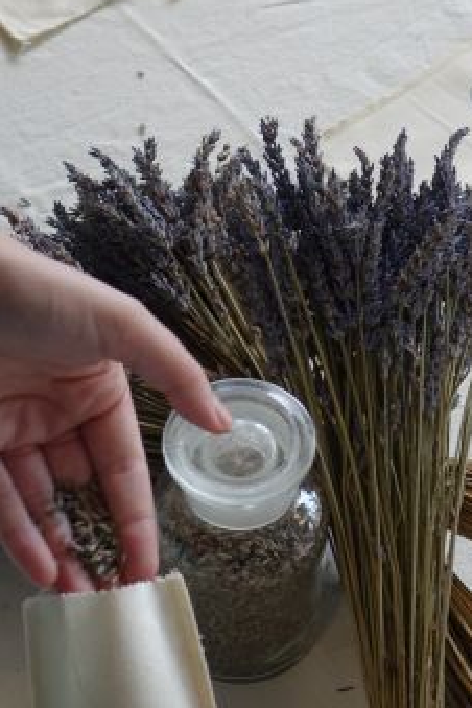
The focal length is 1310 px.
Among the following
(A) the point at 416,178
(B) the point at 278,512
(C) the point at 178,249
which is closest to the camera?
(B) the point at 278,512

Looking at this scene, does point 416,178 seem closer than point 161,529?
No

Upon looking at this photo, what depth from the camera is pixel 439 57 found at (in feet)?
4.22

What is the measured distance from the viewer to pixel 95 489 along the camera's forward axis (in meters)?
0.90

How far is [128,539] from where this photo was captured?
843mm

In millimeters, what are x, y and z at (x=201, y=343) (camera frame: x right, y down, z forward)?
(-26, -8, 989)

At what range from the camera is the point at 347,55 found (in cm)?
129

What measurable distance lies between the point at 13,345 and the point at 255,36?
0.54m

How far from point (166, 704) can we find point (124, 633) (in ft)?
0.16

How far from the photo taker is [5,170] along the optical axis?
1.24 meters

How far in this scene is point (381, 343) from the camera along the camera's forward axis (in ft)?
2.97

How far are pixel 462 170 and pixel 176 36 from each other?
327mm

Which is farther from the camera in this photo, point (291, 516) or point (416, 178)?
point (416, 178)

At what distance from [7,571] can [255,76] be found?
561mm

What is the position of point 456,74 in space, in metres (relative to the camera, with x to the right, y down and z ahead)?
(0.21, -0.27, 1.27)

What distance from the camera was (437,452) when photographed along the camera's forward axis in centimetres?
90

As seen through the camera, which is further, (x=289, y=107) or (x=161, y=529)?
(x=289, y=107)

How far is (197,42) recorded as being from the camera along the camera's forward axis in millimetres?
1309

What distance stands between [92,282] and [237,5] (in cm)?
57

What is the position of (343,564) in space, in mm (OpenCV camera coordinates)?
(73, 143, 882)

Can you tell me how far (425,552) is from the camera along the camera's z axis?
0.86 meters

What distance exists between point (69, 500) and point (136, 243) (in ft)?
0.66

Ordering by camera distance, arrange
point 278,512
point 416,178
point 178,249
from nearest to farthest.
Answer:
point 278,512
point 178,249
point 416,178
